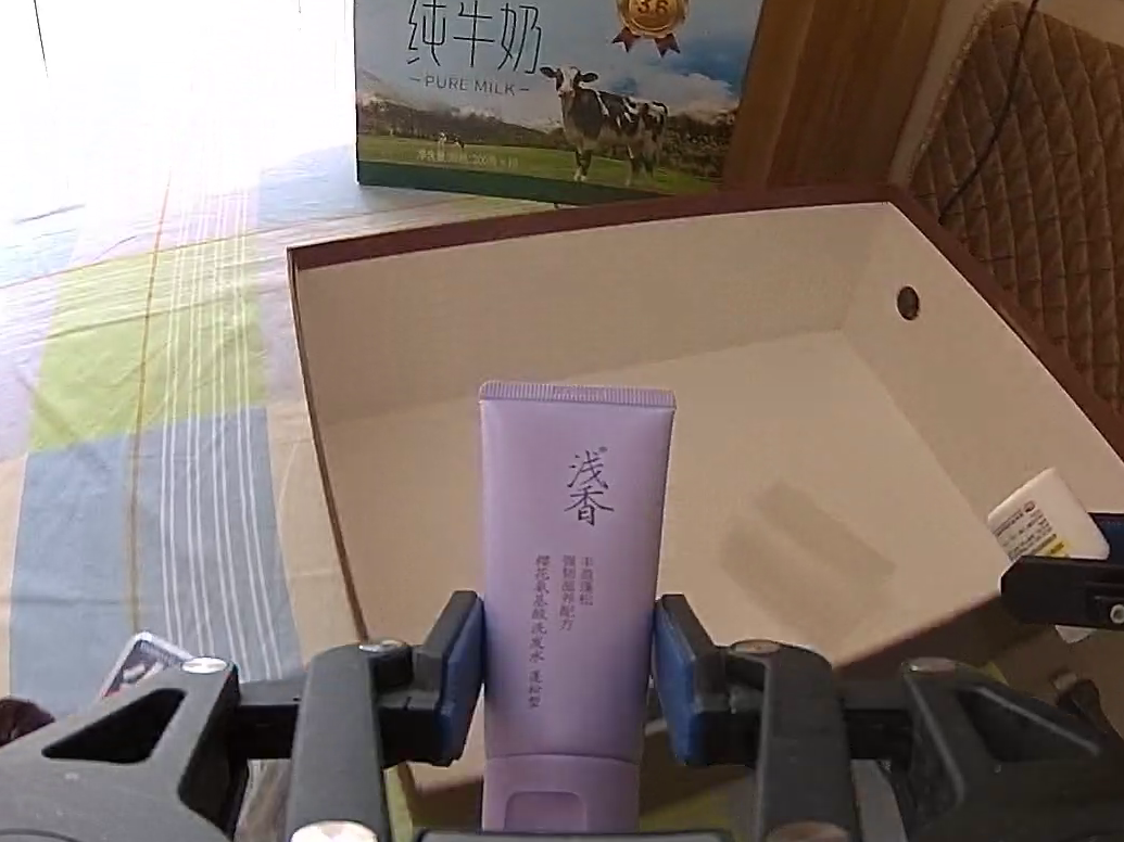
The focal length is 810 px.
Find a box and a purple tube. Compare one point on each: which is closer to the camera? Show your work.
Box: at (531, 64), depth ≈ 51.8 cm
Purple tube: at (573, 461), depth ≈ 13.6 cm
Compare the depths: 13.6 < 51.8
Closer to the camera: purple tube
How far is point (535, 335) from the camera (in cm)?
42.8
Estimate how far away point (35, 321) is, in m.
0.454
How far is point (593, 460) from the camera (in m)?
0.136
